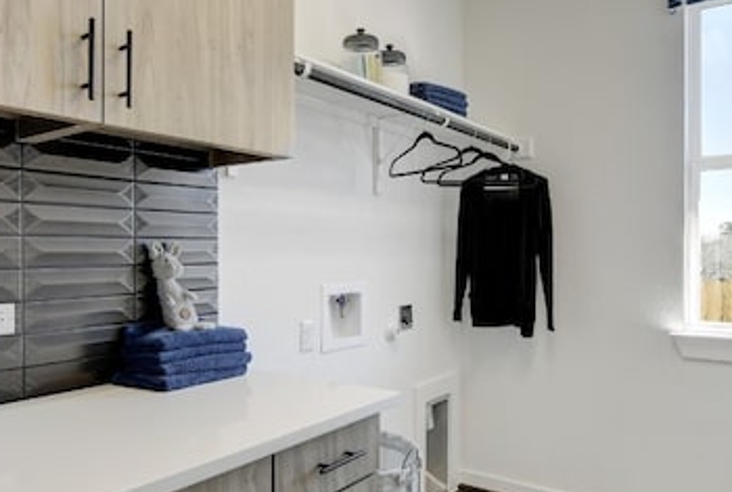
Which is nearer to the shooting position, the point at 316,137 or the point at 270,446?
the point at 270,446

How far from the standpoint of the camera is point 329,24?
2.57 meters

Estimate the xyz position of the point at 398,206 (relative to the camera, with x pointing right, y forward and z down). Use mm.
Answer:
(147, 2997, -187)

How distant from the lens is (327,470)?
140cm

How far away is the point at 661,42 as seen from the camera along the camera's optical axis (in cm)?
296

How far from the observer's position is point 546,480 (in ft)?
10.6

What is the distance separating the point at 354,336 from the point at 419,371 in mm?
586

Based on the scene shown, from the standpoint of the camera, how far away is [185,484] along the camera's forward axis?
1.03 m

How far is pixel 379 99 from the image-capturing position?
2336 millimetres

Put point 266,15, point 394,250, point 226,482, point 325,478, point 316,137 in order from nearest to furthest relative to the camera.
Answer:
point 226,482
point 325,478
point 266,15
point 316,137
point 394,250

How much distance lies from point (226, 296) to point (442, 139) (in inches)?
63.2

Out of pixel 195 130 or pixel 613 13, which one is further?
pixel 613 13

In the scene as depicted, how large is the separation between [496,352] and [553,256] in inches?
23.3

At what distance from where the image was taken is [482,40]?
3.45 meters

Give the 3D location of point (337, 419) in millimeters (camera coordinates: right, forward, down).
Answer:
(-65, 1403, 385)

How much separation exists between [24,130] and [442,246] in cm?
228

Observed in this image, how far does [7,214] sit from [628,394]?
273 cm

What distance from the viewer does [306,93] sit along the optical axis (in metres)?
2.41

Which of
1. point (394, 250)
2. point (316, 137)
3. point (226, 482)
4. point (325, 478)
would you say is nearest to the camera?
point (226, 482)

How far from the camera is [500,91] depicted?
134 inches

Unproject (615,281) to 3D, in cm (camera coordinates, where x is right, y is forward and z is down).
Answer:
(118, 307, 17)

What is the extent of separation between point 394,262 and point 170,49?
68.0 inches

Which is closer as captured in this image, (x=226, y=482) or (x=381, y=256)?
(x=226, y=482)
